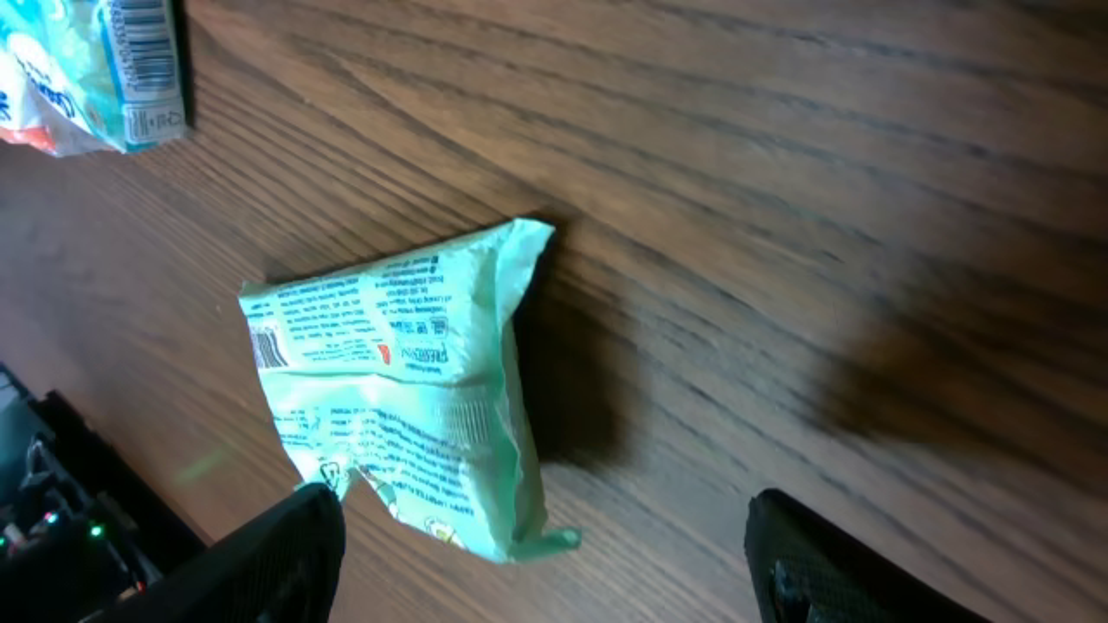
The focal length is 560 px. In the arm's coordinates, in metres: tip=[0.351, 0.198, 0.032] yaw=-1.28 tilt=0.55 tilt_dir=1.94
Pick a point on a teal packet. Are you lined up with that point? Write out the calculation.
Teal packet: at (383, 338)
Going straight down, the gripper lands at: (642, 398)
Error right in the image ~ -0.056 m
Error up in the image ~ 0.009 m
Image right, in the arm's axes = (cos(yaw), sin(yaw)) = (cos(-1.28), sin(-1.28)) = (0.287, -0.958)
Image up, in the arm's axes = (-sin(yaw), cos(yaw)) = (0.958, 0.287)
Move = error right * image right + error up * image up = -0.056 * (0.287, -0.958) + 0.009 * (0.958, 0.287) = (-0.007, 0.056) m
Target = tip + move = (0.351, 0.198) + (-0.007, 0.056) = (0.344, 0.254) m
Distance to move = sqrt((-0.007)**2 + 0.056**2) = 0.056 m
Lined up (within 0.02 m)? 0.056 >= 0.02, so no
